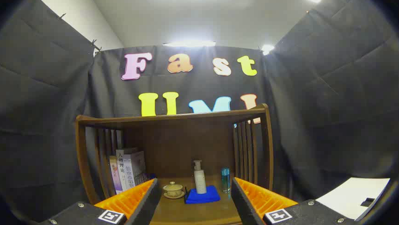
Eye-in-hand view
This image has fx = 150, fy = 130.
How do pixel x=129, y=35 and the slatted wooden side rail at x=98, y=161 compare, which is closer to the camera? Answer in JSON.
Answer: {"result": "slatted wooden side rail at x=98, y=161"}
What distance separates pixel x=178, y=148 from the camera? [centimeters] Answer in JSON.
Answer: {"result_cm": 68.5}
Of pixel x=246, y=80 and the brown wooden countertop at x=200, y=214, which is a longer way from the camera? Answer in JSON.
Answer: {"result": "pixel x=246, y=80"}
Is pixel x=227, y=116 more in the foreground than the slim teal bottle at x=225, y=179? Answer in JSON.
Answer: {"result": true}
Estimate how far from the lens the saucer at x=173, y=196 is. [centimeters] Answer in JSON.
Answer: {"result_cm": 52.7}
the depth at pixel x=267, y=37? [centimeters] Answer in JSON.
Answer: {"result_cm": 255.6}
